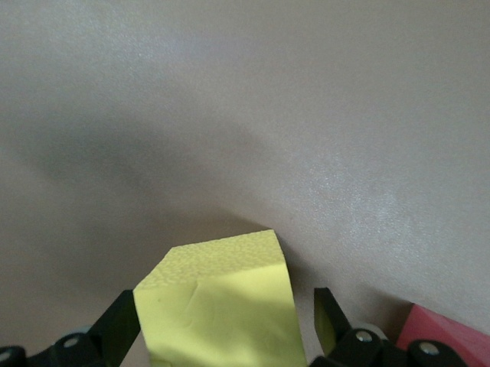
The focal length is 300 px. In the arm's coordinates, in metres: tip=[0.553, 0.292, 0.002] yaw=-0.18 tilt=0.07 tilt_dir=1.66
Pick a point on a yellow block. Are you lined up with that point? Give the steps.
Yellow block: at (215, 305)
Going straight down, the gripper lands at: (227, 292)
Offset right in the image ~ 0.000 m
Offset up in the image ~ 0.017 m, after correcting for the viewing angle (in raw pixels, the point is below the landing spot)
Image right, in the arm's axes = (cos(yaw), sin(yaw)) = (cos(-0.18), sin(-0.18)) = (0.984, -0.179)
Image up, in the arm's axes = (-sin(yaw), cos(yaw)) = (0.179, 0.984)
Move = offset right * image right + offset up * image up = 0.000 * (0.984, -0.179) + 0.017 * (0.179, 0.984) = (0.003, 0.017) m
Goal = tip + move = (0.553, 0.292) + (0.003, 0.017) = (0.556, 0.309) m
Length of the move = sqrt(0.003**2 + 0.017**2) = 0.017 m
Lined up (within 0.02 m)? 0.017 < 0.02, so yes
